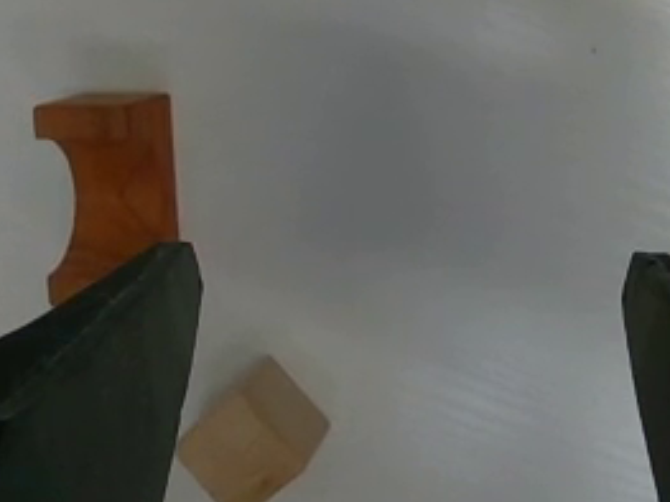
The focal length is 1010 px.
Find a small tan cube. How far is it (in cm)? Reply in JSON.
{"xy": [258, 439], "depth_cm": 28.7}
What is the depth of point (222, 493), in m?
0.291
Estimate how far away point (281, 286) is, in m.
0.309
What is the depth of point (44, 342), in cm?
10.2
